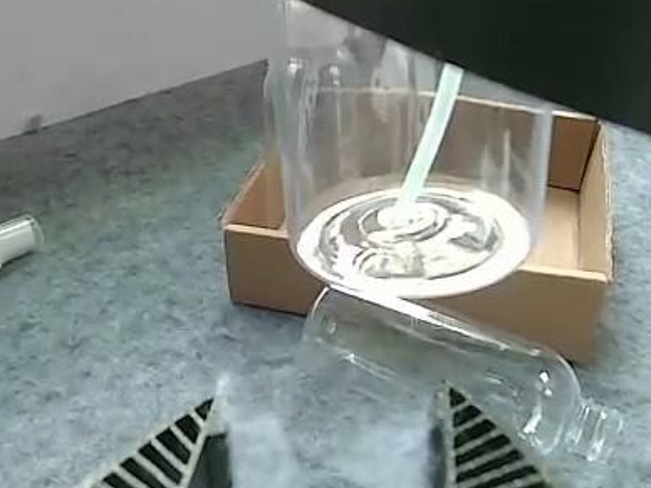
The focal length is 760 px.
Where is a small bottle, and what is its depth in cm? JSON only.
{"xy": [411, 347], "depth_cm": 29.7}
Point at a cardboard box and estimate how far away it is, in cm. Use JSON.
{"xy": [549, 302], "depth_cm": 28.9}
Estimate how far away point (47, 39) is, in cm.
47.4
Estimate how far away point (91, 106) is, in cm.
51.4
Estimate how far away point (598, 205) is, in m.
0.34
